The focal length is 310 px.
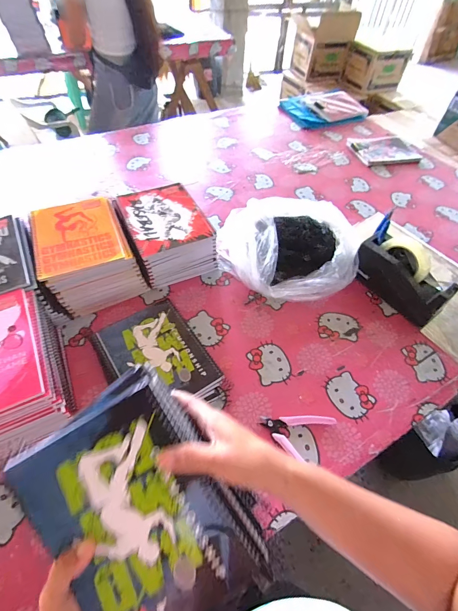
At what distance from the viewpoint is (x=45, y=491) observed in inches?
10.71

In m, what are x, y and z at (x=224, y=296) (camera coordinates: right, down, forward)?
(-0.010, -0.020, 0.664)

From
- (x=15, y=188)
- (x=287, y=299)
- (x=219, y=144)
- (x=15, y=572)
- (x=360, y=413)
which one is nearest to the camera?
(x=15, y=572)

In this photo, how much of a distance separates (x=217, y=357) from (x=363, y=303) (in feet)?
1.138

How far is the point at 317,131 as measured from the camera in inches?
45.43

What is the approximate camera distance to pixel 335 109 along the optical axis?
1.190 metres

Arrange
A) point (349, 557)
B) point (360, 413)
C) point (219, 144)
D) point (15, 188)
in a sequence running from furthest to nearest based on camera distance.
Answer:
1. point (219, 144)
2. point (15, 188)
3. point (360, 413)
4. point (349, 557)

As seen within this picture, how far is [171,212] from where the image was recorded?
2.115 feet

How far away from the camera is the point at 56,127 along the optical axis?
204.9 centimetres

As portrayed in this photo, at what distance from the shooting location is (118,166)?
95.6 cm

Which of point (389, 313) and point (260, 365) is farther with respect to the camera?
point (389, 313)

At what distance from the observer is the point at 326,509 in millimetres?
292

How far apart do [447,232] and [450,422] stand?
65.2cm

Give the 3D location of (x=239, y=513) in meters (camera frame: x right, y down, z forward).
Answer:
(0.010, 0.197, 0.291)

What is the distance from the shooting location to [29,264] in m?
0.540

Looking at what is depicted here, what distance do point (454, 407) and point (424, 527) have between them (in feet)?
3.357

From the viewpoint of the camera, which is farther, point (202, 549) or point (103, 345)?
point (103, 345)

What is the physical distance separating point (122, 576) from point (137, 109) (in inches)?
72.51

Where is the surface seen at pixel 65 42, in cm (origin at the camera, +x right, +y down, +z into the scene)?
(-78.4, -126.3, 147.2)

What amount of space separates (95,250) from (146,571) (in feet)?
1.574

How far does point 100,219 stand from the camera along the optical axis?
0.616 m

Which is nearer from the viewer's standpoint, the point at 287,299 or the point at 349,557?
the point at 349,557

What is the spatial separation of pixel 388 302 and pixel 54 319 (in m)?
0.684
